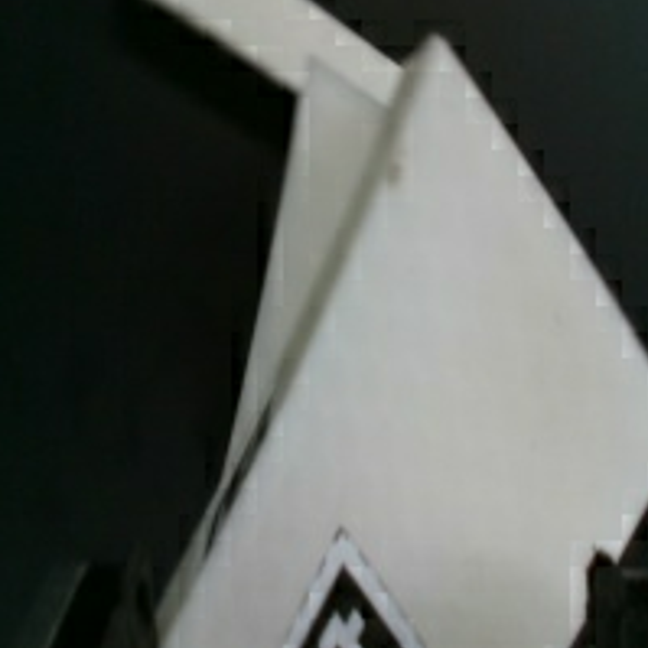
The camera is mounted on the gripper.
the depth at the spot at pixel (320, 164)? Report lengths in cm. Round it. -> approximately 11 cm
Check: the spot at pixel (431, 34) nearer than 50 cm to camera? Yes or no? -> yes
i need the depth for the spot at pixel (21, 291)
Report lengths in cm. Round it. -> approximately 24 cm
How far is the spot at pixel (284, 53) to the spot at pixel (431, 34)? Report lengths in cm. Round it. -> approximately 7 cm
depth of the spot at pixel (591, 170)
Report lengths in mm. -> approximately 250 mm
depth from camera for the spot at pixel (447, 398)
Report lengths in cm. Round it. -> approximately 9 cm
